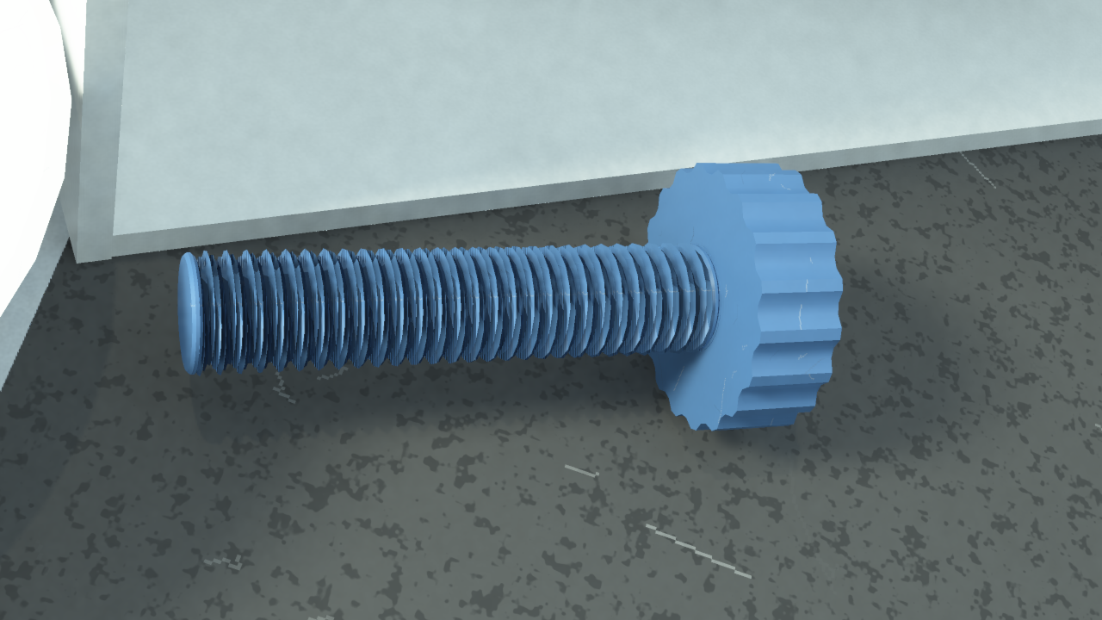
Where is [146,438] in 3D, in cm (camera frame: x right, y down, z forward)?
(-6.7, 2.1, 24.1)

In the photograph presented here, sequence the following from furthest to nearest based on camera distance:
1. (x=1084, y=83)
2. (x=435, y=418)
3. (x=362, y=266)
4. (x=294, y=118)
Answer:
(x=1084, y=83) → (x=294, y=118) → (x=435, y=418) → (x=362, y=266)

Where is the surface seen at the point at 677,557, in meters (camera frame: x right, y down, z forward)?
(0.022, 0.043, 0.256)

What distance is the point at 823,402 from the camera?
286 mm

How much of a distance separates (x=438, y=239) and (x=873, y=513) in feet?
0.321

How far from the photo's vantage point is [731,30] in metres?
0.338

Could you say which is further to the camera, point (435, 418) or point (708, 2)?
point (708, 2)

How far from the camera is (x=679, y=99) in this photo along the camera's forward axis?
0.318m

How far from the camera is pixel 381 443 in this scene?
253 mm

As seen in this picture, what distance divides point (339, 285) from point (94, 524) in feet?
0.177

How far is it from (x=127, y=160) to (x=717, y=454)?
12.1 cm

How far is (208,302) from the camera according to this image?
0.225 meters

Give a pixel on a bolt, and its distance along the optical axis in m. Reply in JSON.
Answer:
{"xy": [684, 300], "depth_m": 0.252}

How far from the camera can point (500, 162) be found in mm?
292

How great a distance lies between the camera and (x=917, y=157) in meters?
0.339

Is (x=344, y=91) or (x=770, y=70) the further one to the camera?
(x=770, y=70)

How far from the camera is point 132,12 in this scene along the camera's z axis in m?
0.289

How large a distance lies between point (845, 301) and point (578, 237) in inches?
2.30
